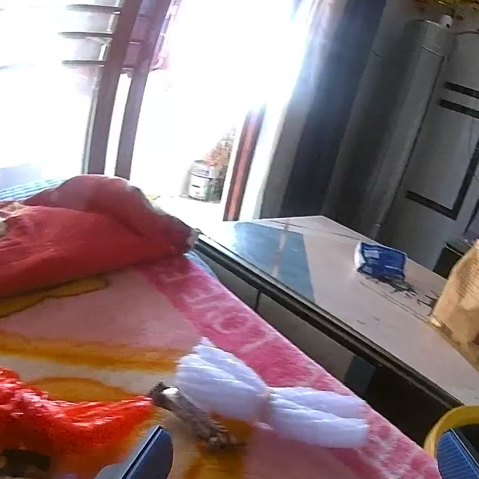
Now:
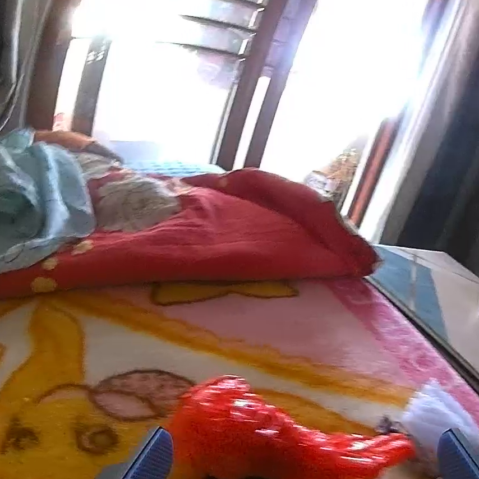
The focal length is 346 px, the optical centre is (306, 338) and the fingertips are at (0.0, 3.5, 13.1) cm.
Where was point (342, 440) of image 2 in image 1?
[79, 407]
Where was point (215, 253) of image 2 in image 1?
[27, 265]
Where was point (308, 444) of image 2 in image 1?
[44, 414]
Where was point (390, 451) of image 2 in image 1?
[118, 412]
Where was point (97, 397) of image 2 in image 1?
out of view
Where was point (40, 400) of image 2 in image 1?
out of view
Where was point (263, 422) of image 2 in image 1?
[3, 400]
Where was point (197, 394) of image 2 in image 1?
out of view
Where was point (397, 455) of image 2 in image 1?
[128, 416]
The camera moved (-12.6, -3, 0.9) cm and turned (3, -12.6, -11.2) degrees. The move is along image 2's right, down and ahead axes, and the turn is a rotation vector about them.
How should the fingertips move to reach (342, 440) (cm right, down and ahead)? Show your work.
Same point in image 1: (79, 407)
Lens distortion: too large to triangulate
Depth ≈ 19.0 cm
Right of the camera ≈ 2.1 cm
Down from the camera ≈ 5.7 cm
Offset = (right, down, depth) - fingertips = (2.1, 5.7, 19.0) - (0.0, 3.5, 13.1) = (2.1, 2.2, 5.9) cm
If I closed now, would that point be between the fingertips? no
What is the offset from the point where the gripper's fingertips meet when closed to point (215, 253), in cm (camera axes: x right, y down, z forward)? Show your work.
Same point in image 1: (27, 265)
Lens distortion: too large to triangulate
Depth ≈ 33.8 cm
Right of the camera ≈ -9.3 cm
Down from the camera ≈ -8.8 cm
Offset = (right, down, depth) - fingertips = (-9.3, -8.8, 33.8) - (0.0, 3.5, 13.1) = (-9.3, -12.3, 20.7) cm
If I closed now, would that point be between the fingertips? no
